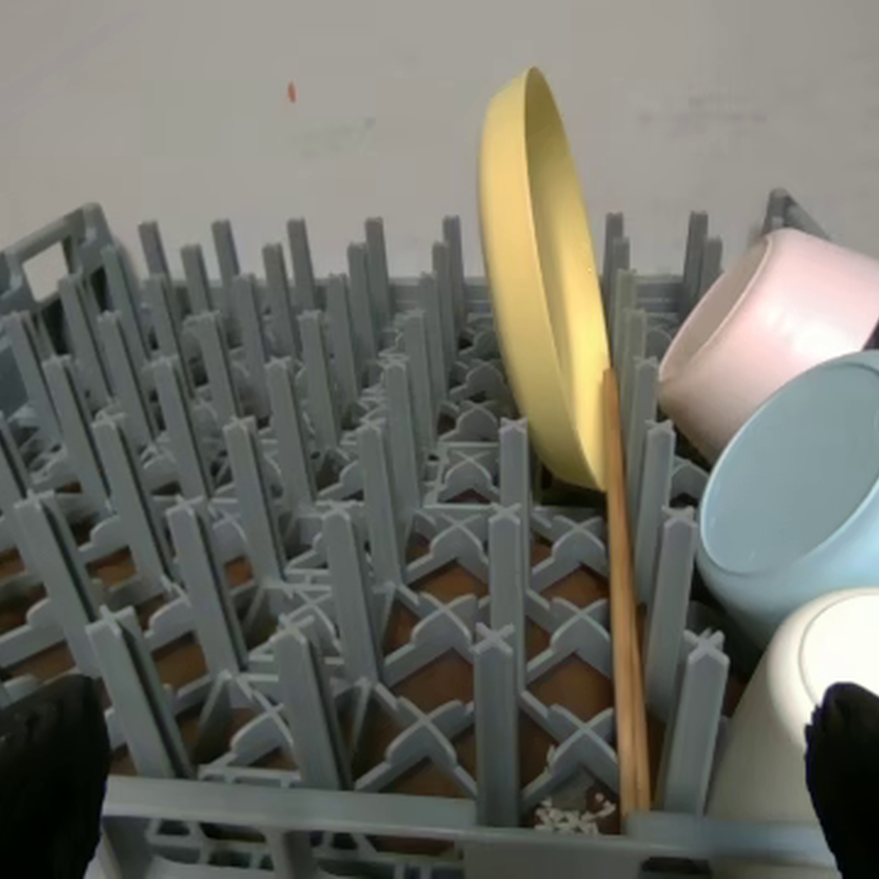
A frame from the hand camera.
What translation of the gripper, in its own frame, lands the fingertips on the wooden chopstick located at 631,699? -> right 5.5 cm, down 11.3 cm, forward 12.0 cm
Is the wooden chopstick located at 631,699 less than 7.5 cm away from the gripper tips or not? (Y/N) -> N
